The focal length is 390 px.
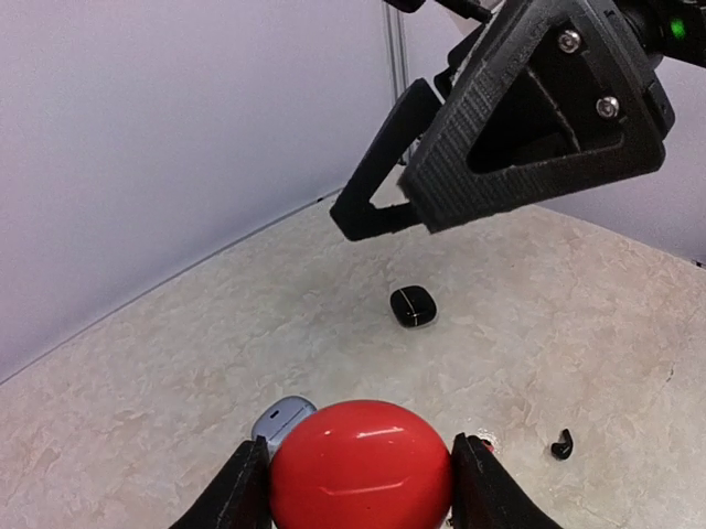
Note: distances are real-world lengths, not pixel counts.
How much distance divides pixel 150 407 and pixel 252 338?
140 millimetres

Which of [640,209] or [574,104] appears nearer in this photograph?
[574,104]

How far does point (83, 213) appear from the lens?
453mm

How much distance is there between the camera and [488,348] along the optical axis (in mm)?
375

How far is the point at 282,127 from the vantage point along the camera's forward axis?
2.089ft

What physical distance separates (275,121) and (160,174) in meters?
0.215

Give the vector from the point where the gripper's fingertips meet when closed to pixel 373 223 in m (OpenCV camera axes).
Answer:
(0.006, -0.067, 0.054)

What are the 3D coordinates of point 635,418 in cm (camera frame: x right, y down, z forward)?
(25.8, 14.0, 27.3)

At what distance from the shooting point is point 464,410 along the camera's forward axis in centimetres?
32.1

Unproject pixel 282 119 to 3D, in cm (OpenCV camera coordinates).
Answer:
(-12.2, -25.0, 63.1)

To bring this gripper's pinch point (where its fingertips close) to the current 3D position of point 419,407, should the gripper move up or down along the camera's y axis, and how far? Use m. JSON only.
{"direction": "down", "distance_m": 0.077}

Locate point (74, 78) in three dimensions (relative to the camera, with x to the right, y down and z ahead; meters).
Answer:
(-0.366, -0.244, 0.377)

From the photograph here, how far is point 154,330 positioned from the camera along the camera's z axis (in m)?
0.457

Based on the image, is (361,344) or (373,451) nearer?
(373,451)

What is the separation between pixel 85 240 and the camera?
1.537 ft

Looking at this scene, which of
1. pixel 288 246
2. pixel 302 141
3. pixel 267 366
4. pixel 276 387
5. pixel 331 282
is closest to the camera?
pixel 276 387

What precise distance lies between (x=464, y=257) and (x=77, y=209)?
0.542 m

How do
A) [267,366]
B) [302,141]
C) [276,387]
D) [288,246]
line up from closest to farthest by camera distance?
[276,387] → [267,366] → [288,246] → [302,141]

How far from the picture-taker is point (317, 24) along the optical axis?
0.597 m

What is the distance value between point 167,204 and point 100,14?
0.303 meters

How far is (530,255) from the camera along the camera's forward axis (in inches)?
19.53

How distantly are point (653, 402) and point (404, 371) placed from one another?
0.255m

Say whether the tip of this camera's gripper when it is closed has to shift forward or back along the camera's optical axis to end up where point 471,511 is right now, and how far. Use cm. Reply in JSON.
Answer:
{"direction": "back", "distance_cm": 2.0}

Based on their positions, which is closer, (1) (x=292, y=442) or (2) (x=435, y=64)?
(1) (x=292, y=442)

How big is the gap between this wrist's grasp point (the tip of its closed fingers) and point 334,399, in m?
0.266

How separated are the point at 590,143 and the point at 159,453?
394 mm

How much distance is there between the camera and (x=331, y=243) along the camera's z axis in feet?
1.900
